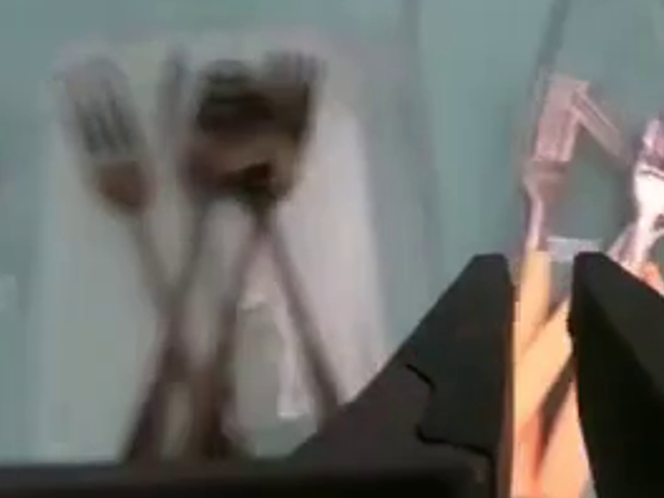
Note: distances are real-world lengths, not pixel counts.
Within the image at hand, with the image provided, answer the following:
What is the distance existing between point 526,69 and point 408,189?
0.309 ft

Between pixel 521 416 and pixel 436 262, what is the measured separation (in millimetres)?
80

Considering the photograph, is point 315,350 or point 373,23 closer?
point 315,350

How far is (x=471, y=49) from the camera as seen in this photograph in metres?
0.417

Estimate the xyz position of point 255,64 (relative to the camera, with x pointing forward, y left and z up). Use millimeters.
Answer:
(403, 36, 90)

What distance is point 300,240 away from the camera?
0.386m

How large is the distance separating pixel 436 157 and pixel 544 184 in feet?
0.184

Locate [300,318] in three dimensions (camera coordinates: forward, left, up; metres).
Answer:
(0.376, 0.012, -0.030)

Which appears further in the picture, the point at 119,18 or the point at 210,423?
the point at 119,18

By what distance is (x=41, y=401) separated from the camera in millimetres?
364

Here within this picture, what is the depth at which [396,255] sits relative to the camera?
388mm

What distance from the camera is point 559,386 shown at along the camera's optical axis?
14.33 inches

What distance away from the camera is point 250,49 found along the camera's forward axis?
0.406m

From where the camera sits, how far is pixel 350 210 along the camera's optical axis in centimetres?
39.2

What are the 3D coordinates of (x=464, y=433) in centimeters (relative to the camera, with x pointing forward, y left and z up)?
(6.5, -1.0, -1.4)

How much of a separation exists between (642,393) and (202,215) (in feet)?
1.055

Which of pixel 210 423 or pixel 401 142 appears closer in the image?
pixel 210 423

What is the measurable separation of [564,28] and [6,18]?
0.278 meters

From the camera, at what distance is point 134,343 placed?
37.1 cm

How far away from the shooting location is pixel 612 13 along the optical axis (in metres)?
0.428

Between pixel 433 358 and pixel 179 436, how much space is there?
29.8 centimetres
